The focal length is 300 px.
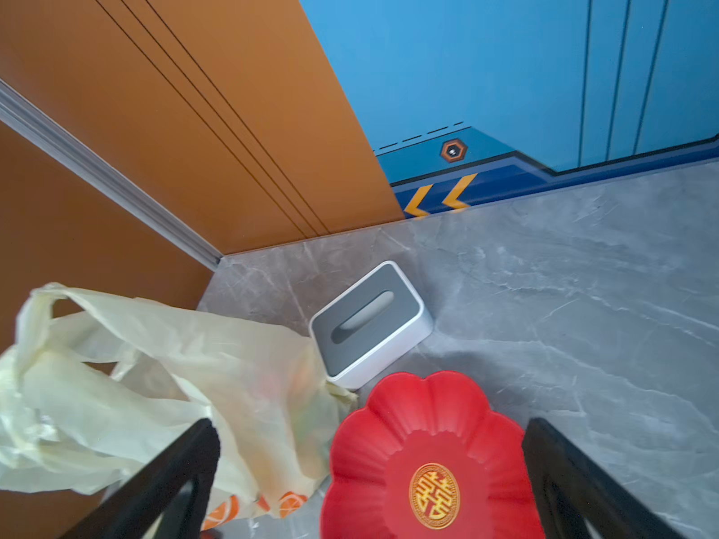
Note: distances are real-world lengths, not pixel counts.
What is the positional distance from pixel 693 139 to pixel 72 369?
0.756 m

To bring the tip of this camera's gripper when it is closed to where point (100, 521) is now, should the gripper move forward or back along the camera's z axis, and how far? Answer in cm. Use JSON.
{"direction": "back", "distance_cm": 3.2}

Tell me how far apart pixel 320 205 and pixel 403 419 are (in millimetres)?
449

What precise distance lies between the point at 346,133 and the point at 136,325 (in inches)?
16.26

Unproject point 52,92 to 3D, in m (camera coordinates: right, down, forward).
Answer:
(-0.567, -0.308, 0.581)

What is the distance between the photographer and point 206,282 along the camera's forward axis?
0.931 m

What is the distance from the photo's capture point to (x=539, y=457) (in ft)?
0.280

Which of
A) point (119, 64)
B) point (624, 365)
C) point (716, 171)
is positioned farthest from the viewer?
point (119, 64)

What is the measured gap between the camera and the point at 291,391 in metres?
0.376

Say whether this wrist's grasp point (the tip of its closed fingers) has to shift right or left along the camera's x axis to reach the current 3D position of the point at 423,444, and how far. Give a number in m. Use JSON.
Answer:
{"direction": "right", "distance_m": 0.081}

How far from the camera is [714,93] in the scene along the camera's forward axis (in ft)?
1.195

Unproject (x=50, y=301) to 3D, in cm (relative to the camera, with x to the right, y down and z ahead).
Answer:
(-21.3, 2.0, 22.1)

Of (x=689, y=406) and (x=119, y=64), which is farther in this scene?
(x=119, y=64)

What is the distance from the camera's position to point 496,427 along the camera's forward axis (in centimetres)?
33.2

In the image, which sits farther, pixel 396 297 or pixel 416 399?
pixel 396 297

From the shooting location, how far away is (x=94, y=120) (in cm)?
61.4

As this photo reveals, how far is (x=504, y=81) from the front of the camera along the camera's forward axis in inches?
16.04

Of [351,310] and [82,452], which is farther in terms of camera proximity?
[351,310]

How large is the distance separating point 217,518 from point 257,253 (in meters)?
0.593

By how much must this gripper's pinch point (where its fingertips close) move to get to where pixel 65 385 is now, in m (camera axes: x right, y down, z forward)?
(-0.206, 0.027, 0.125)

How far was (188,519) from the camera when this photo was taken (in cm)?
8.5

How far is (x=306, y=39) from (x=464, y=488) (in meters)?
0.577

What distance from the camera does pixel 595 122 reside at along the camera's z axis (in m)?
0.424

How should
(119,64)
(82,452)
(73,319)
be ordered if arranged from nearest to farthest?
(82,452), (73,319), (119,64)

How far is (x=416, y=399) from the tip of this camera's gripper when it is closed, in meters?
0.340

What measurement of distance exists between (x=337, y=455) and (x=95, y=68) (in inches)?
27.32

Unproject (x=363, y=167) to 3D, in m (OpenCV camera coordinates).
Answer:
(0.009, -0.184, 0.578)
